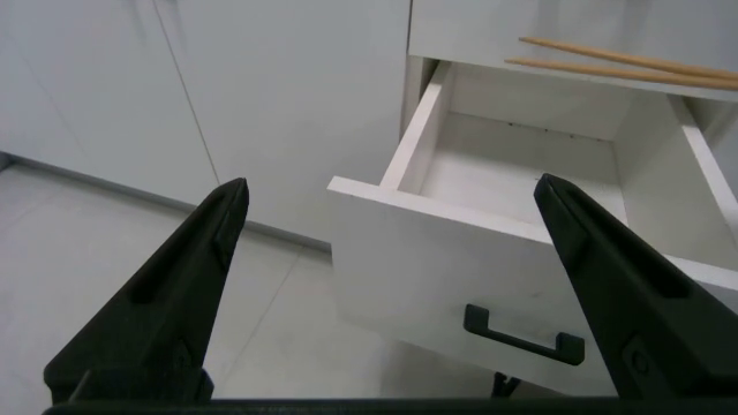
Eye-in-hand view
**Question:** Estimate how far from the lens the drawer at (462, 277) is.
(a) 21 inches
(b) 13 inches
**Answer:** b

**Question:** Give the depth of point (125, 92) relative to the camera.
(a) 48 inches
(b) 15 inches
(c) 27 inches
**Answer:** c

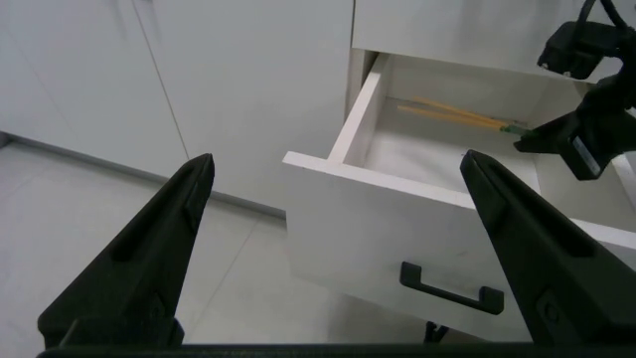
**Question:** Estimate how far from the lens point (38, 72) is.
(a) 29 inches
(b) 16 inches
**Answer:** a

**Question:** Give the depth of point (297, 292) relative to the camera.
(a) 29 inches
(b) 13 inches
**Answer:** a

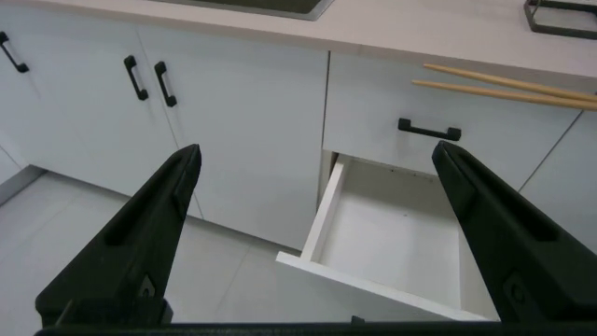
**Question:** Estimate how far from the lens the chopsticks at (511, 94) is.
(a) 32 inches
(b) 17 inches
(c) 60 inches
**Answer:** b

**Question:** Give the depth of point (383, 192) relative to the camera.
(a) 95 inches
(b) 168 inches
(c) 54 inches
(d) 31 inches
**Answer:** d

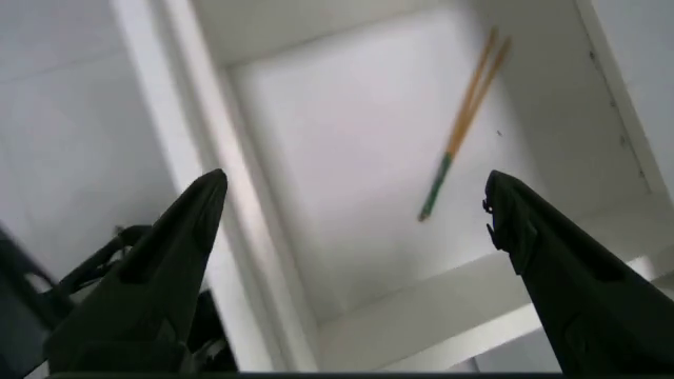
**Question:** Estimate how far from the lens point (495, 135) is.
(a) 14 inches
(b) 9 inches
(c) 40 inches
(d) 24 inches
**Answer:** a

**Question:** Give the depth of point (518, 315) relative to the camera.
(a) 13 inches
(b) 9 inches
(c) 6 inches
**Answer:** b

